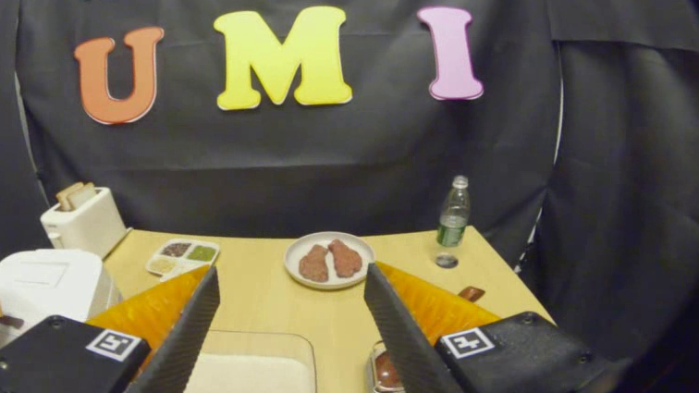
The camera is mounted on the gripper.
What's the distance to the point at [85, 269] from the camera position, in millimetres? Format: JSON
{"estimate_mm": 294}
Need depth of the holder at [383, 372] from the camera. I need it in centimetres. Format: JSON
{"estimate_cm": 31.8}
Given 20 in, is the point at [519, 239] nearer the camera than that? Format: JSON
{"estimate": false}
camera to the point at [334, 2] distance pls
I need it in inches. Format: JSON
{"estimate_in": 25.9}
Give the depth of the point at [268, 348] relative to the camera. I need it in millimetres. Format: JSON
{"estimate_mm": 402}
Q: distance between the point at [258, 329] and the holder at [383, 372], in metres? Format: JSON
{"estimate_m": 0.245}
